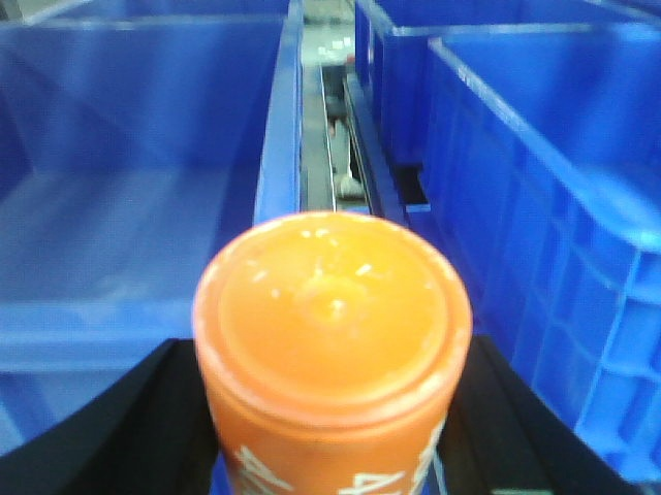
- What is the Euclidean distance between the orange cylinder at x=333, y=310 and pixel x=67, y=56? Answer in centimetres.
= 57.3
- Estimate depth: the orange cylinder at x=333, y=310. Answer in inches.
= 3.3
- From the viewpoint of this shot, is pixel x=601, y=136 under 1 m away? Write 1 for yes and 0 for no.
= 1
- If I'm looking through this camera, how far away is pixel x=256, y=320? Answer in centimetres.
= 8.4
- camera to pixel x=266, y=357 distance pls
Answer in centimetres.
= 7.9
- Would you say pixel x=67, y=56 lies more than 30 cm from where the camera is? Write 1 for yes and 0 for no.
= 1
